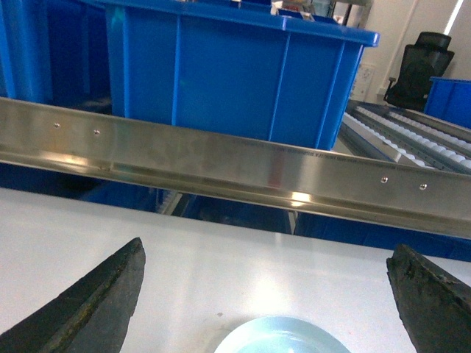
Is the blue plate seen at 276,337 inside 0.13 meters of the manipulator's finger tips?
no
